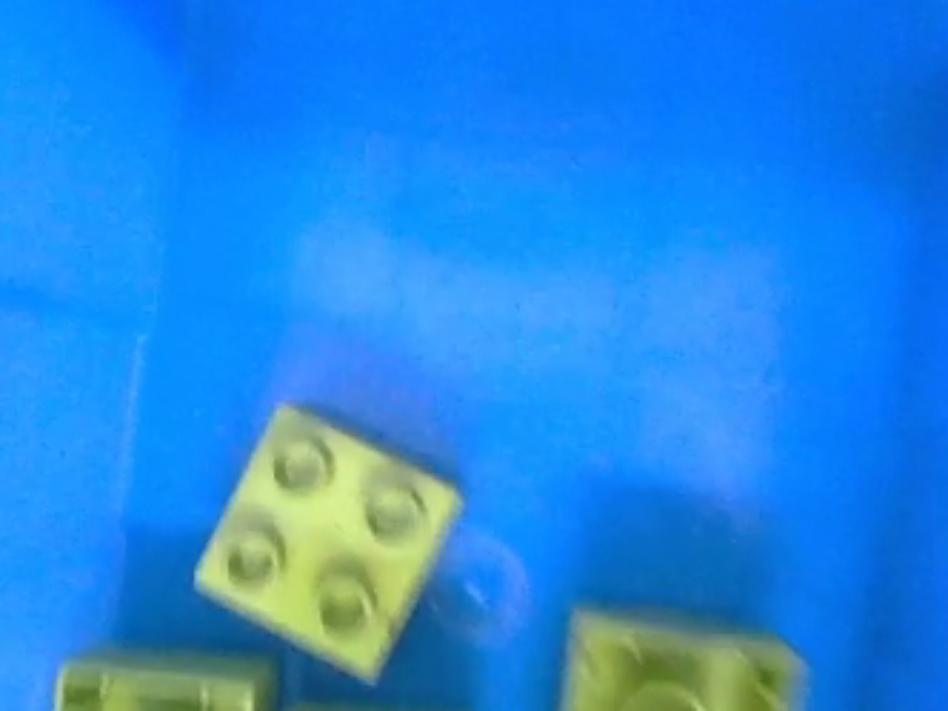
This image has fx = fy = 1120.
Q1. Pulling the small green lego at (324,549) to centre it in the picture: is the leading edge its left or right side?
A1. right

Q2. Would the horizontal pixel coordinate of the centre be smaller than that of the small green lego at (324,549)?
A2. no

